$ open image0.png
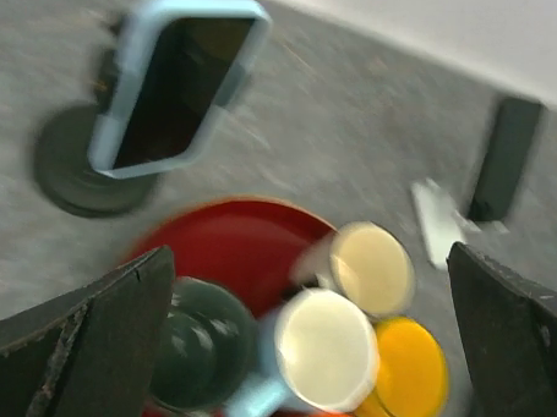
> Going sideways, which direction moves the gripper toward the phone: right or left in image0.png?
Left
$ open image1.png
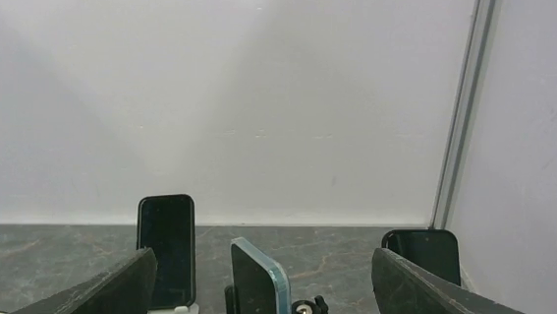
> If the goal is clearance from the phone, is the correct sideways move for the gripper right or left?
Right
